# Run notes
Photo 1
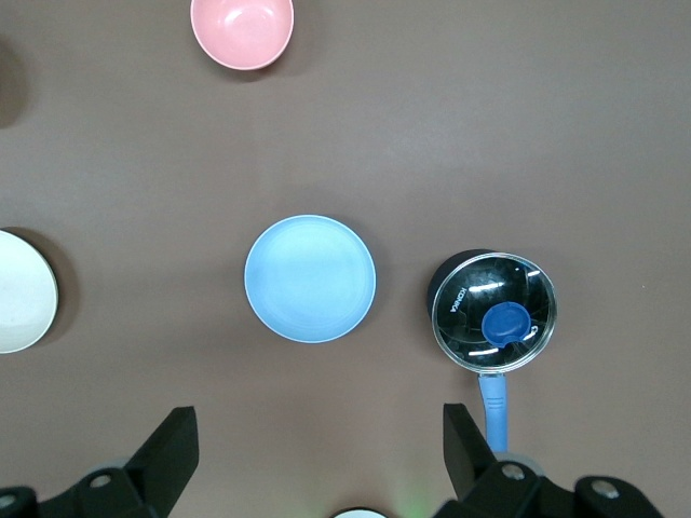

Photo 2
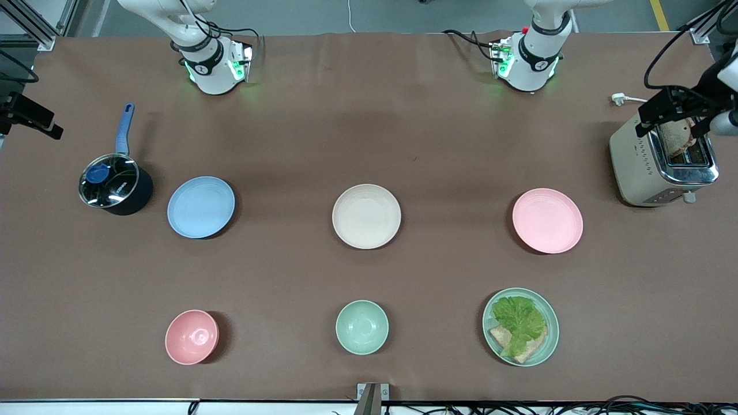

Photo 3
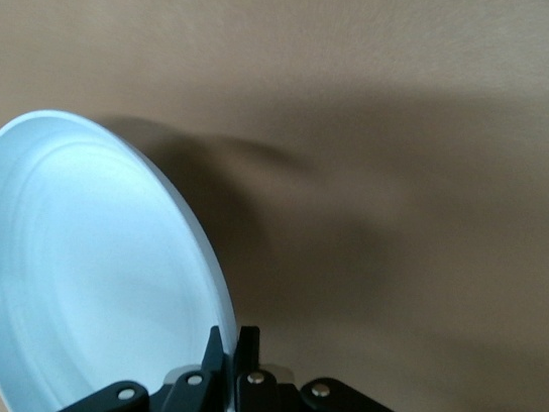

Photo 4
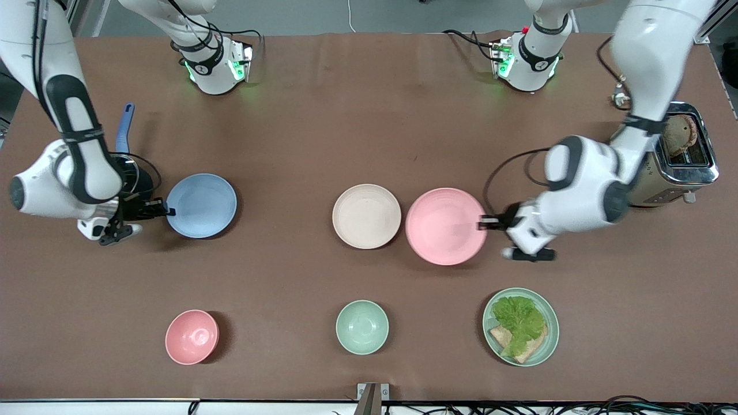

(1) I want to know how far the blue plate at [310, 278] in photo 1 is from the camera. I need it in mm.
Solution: Looks like 652mm.
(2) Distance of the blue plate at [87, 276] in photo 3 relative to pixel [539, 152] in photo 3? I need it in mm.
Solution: Somewhere around 224mm.
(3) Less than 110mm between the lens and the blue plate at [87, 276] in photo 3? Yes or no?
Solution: no
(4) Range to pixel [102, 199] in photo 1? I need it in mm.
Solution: Estimated at 641mm.
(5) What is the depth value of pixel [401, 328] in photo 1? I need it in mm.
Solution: Pixel [401, 328] in photo 1 sits about 667mm away.
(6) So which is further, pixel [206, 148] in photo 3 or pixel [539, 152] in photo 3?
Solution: Pixel [206, 148] in photo 3 lies farther out.
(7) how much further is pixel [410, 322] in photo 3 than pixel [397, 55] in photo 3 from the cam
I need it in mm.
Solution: Estimated 26mm.
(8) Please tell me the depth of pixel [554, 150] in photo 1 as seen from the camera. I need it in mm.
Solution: Estimated at 615mm.
